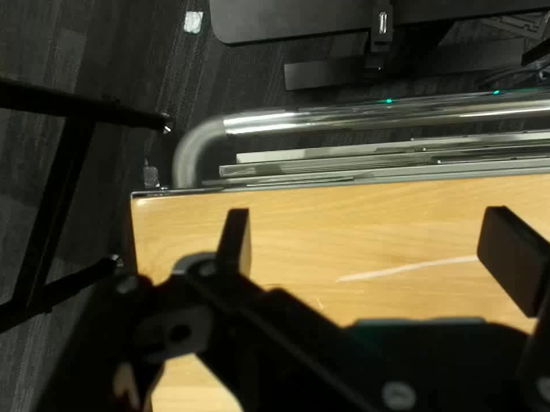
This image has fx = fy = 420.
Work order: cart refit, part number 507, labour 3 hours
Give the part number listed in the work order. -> 507
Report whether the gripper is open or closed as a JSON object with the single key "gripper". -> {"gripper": "open"}
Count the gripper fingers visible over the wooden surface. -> Two
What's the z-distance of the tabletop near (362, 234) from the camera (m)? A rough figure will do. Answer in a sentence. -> The z-distance from the camera to the tabletop near (362, 234) is 0.31 m.
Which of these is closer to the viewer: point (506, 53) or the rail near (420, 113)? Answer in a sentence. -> In this photo, of point (506, 53) and the rail near (420, 113), the one closer to the camera is the rail near (420, 113).
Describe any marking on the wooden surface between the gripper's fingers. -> The wooden surface has a pale, slightly curved streak running across it.
